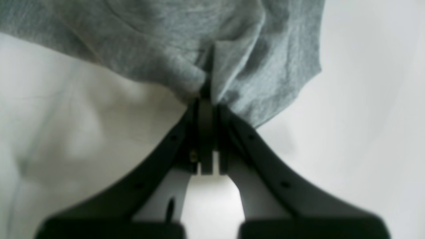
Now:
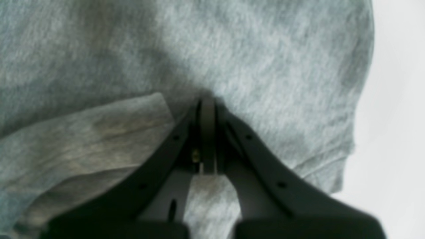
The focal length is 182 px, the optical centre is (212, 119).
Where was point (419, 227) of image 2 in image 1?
out of view
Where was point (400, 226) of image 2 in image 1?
out of view
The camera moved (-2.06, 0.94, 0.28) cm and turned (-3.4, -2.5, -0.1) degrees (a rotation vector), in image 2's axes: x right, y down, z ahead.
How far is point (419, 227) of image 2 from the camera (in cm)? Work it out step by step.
In image 1: out of view, so can't triangulate
Depth by eye: about 12.7 cm
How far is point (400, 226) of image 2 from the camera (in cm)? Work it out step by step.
In image 1: out of view, so can't triangulate
Depth by eye: about 12.5 cm
